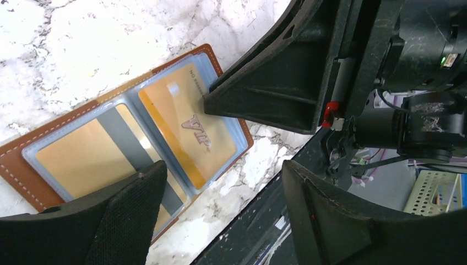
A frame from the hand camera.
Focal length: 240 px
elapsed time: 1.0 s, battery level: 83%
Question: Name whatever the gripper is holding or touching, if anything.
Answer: a gold card in a wallet

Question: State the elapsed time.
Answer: The elapsed time is 1.0 s.

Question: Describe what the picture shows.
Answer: A black robotic gripper reaches over an open brown and blue-grey wallet holding gold cards on a white marble-patterned surface.

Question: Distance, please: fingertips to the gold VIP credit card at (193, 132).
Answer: 1.9 in.

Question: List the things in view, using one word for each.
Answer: gripper, wallet, cards, surface

